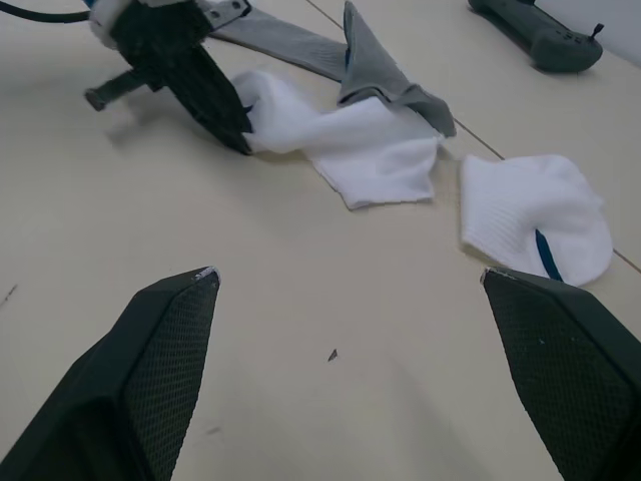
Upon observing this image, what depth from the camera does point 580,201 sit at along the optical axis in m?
0.277

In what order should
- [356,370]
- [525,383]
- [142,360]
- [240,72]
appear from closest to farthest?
1. [142,360]
2. [525,383]
3. [356,370]
4. [240,72]

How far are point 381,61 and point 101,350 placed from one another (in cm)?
32.6

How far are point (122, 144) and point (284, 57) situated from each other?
18.6cm

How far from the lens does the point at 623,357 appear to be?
6.0 cm

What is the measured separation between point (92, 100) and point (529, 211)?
0.291 metres

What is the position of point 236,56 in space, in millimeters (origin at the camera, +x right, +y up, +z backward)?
(-78, 169, -362)

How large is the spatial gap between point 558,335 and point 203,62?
25.2 cm

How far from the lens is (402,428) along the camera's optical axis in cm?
17.0

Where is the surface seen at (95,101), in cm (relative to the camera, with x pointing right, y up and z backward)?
(-14.0, 8.4, -24.0)

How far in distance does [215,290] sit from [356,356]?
0.108m

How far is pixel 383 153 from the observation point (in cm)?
28.5

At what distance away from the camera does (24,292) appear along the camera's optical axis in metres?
0.180

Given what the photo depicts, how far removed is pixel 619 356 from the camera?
0.060 m

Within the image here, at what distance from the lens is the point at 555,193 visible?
10.87 inches

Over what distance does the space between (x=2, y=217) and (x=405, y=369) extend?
0.222 meters

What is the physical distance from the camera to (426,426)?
0.563 ft

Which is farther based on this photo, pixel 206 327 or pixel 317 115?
pixel 317 115

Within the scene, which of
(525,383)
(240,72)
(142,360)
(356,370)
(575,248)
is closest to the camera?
(142,360)

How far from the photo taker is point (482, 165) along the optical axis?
11.59 inches

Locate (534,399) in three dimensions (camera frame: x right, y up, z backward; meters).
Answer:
(0.044, -0.033, -0.080)

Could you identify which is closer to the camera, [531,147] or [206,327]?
[206,327]
